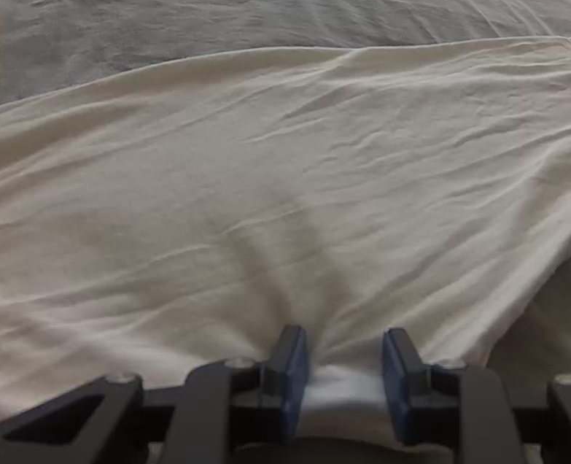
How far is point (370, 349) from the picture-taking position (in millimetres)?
160

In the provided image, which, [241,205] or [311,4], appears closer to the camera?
[241,205]

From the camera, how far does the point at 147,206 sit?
0.600 ft

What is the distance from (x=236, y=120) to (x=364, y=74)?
8.5 centimetres

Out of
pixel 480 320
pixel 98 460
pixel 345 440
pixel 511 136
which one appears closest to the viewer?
pixel 98 460

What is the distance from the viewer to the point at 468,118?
0.865 ft

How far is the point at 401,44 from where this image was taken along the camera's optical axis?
324 millimetres

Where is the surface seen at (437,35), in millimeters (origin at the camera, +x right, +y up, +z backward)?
(101, 132, -341)

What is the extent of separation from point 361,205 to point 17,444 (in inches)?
6.09

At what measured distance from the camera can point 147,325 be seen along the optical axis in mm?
154

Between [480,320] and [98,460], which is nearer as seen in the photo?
[98,460]

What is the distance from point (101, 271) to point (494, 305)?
128 mm

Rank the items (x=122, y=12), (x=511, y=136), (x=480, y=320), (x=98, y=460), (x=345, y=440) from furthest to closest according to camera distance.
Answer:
1. (x=122, y=12)
2. (x=511, y=136)
3. (x=480, y=320)
4. (x=345, y=440)
5. (x=98, y=460)

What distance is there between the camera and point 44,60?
0.250 m

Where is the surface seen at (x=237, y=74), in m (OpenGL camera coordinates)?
(-0.023, 0.072, -0.244)

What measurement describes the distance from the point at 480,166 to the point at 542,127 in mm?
71

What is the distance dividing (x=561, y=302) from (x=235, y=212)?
0.418 feet

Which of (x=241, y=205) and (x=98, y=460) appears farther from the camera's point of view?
(x=241, y=205)

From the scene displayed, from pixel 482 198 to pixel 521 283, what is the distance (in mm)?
50

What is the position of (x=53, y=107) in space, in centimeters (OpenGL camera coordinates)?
(-9.7, 5.0, -20.8)

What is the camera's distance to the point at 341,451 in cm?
14.2

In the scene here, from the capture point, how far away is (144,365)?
0.143m

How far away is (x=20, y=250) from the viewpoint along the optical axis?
161mm
